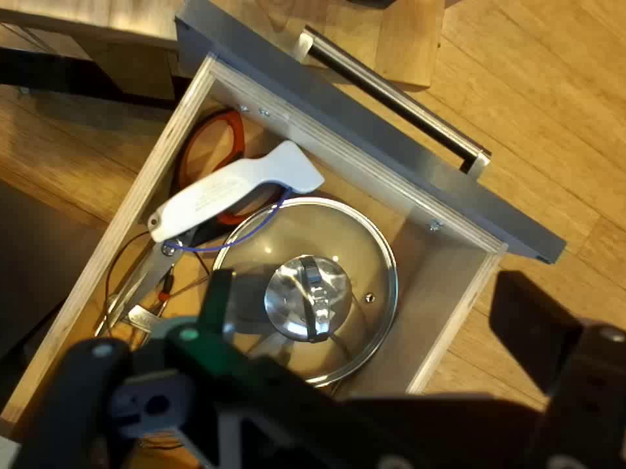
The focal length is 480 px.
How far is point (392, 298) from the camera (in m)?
0.438
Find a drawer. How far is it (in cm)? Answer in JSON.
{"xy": [438, 294], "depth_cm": 40.7}
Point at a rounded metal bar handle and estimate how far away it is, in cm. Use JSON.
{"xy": [396, 97], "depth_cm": 34.7}
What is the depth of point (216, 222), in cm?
40.3
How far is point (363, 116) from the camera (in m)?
0.310
